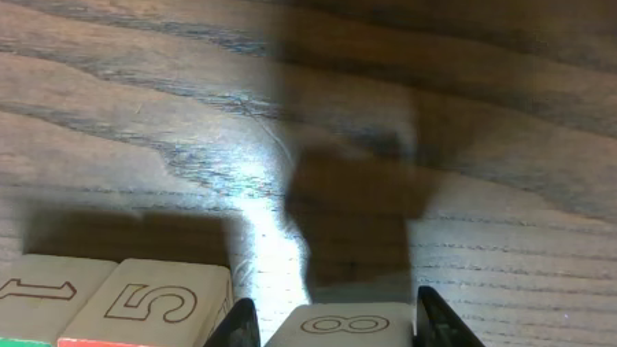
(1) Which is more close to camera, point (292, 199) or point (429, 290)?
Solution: point (429, 290)
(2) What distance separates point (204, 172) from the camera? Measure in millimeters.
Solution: 111
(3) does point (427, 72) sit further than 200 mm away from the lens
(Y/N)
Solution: N
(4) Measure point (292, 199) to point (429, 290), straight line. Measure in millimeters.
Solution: 40
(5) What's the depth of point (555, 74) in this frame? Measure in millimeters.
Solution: 93
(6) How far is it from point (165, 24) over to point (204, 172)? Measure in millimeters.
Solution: 35
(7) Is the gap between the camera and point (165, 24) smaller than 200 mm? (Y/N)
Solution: Y
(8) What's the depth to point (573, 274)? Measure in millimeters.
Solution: 112
